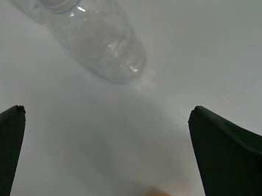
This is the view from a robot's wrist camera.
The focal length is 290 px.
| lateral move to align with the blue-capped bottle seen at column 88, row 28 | Left 1.5 centimetres |
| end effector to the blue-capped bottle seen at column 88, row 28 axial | 9.4 centimetres |
